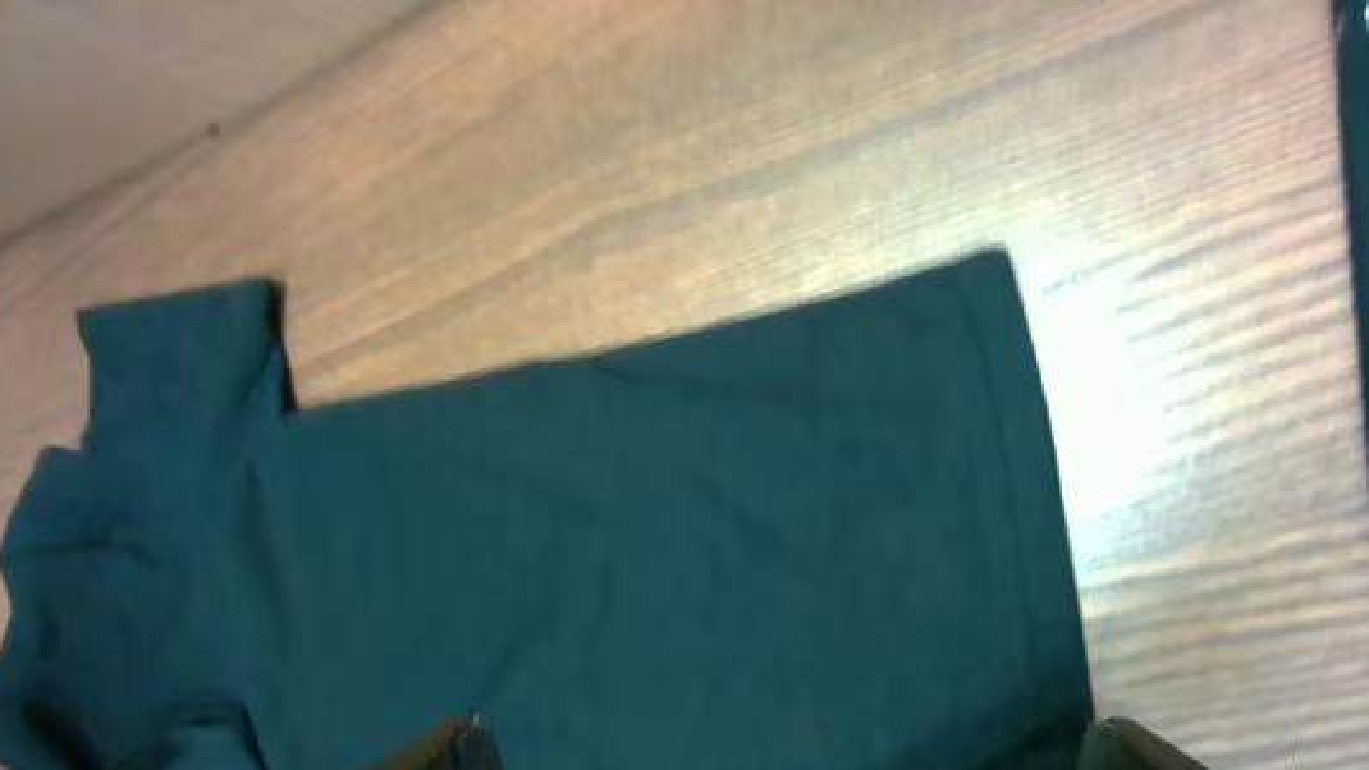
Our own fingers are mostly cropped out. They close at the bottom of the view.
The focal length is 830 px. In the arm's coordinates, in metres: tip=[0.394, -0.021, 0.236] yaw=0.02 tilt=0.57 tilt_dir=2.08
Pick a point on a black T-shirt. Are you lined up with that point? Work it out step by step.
Black T-shirt: pixel (687, 551)
Going straight down, the gripper lands at: (968, 588)
Offset right in the picture ≈ -0.123 m
Offset up in the picture ≈ 0.012 m
Picture right, in the arm's axes = (cos(yaw), sin(yaw)) = (cos(0.02), sin(0.02)) = (1.000, 0.020)
Picture up, in the arm's axes = (-sin(yaw), cos(yaw)) = (-0.020, 1.000)
Move = offset right × picture right + offset up × picture up = -0.123 × (1.000, 0.020) + 0.012 × (-0.020, 1.000) = (-0.123, 0.010) m
Goal = tip + move = (0.394, -0.021) + (-0.123, 0.010) = (0.271, -0.011) m
Length of the move = √((-0.123)² + 0.010²) = 0.123 m
Lined up (within 0.02 m)? 0.123 ≥ 0.02, so no
